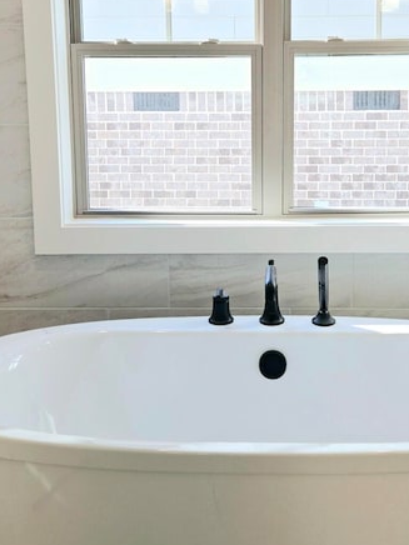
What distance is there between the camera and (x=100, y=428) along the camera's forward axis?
1923 millimetres

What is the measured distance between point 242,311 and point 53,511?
1.04 m

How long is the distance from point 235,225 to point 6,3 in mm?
1067

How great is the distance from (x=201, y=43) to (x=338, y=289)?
100 cm

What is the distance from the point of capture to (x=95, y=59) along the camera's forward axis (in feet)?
6.89

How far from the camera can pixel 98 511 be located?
1.19m

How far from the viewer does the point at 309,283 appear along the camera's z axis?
2.07m

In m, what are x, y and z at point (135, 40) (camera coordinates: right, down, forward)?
(-0.25, -0.84, 2.07)

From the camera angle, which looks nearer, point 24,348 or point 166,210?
point 24,348

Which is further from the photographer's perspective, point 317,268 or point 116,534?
point 317,268

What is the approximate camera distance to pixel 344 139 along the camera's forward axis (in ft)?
6.72

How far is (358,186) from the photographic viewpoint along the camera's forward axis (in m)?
2.09

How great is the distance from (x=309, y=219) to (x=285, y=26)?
0.70 m

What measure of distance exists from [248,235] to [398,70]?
31.4 inches

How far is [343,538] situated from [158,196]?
1.39m

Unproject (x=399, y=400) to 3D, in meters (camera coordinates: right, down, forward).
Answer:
(0.62, 0.40, 1.86)

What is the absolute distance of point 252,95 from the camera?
2049 mm

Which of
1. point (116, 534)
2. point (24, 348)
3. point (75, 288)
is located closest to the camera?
point (116, 534)

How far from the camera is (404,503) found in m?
1.09

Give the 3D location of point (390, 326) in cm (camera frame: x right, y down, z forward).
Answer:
(59, 17, 184)

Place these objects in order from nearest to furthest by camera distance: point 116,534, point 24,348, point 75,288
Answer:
point 116,534 < point 24,348 < point 75,288

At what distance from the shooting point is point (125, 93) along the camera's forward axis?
2115 millimetres
